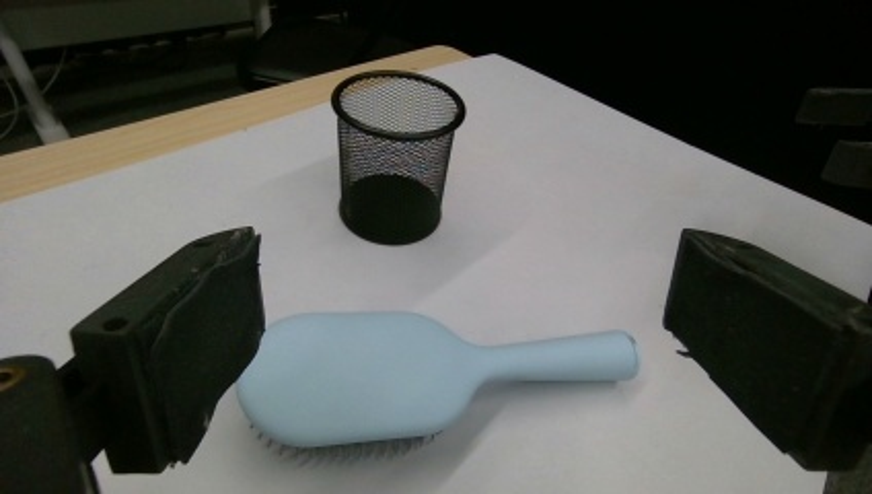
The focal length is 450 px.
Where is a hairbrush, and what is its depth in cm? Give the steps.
Location: (412, 365)
Opposite edges: (436, 322), (439, 431)
Span in the image = sqrt((439 - 436)^2 + (431 - 322)^2) = 109 px
Actual span ≈ 5.8 cm
Distance from the camera = focal length * actual span / span in the image = 450 * 5.8 / 109 = 23.9 cm
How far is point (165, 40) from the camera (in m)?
1.94
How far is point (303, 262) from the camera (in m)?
0.32
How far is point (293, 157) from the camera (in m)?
0.40
